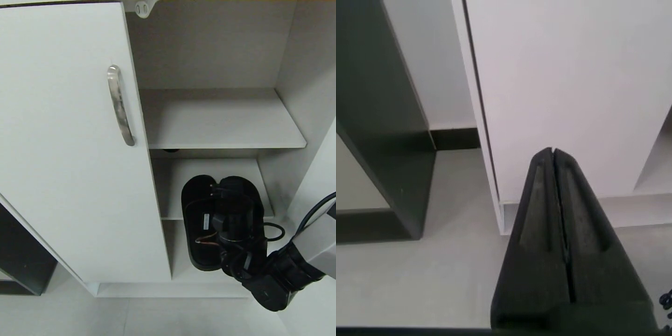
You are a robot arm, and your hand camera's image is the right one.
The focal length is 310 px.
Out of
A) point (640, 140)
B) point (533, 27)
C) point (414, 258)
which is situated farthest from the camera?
point (414, 258)

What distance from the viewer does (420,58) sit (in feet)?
2.103

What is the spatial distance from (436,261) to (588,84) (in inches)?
18.82

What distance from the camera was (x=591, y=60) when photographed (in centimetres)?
34.7

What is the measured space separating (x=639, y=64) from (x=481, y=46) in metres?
0.186

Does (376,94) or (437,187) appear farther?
(437,187)

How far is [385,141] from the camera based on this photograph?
1.775ft

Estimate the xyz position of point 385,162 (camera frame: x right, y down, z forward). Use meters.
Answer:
(-0.201, -0.009, 0.536)

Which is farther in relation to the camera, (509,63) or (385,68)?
(385,68)

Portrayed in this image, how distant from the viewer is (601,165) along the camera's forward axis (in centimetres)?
49.0

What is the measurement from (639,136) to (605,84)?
0.118 metres

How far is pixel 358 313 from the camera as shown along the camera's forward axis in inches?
23.71

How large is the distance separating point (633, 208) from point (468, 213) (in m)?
0.375

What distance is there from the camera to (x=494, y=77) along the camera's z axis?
1.193 feet

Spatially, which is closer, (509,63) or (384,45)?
(509,63)

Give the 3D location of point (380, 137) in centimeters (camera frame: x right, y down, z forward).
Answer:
(-20.5, -5.1, 52.7)

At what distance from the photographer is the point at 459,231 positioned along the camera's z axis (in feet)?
2.258

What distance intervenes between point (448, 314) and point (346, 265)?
0.248 m

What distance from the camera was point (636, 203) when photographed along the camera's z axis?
66.6 cm

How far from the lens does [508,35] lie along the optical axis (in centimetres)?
32.5

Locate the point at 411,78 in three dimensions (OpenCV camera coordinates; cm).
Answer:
(-19.8, -19.2, 67.6)

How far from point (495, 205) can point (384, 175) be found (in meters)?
0.200

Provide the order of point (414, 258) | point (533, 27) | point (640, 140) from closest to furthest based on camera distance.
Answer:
point (533, 27) → point (640, 140) → point (414, 258)
